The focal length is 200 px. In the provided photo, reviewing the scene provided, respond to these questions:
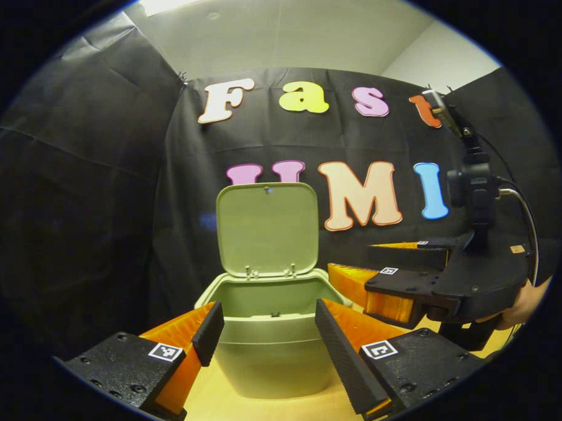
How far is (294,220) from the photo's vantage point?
36.5 cm

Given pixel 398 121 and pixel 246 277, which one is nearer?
pixel 246 277

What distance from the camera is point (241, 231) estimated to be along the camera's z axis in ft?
1.16

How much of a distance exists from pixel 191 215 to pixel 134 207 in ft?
0.82

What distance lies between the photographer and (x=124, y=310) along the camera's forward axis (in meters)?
0.43

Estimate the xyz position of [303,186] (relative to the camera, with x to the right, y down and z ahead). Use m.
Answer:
(0.042, -0.050, 0.359)

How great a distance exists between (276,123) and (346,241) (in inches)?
24.04

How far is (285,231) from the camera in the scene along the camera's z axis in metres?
0.36

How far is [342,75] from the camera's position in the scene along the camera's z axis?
2.550 feet

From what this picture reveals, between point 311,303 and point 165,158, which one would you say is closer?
point 311,303

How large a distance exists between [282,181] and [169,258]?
0.60 meters

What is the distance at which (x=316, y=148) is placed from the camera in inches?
29.43

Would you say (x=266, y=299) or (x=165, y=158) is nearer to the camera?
(x=266, y=299)

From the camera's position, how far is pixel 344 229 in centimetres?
72.1

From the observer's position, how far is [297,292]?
36.8cm

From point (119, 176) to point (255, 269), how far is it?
531 millimetres

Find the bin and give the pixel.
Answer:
(271, 334)

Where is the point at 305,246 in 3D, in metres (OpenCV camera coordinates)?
(0.047, 0.079, 0.373)
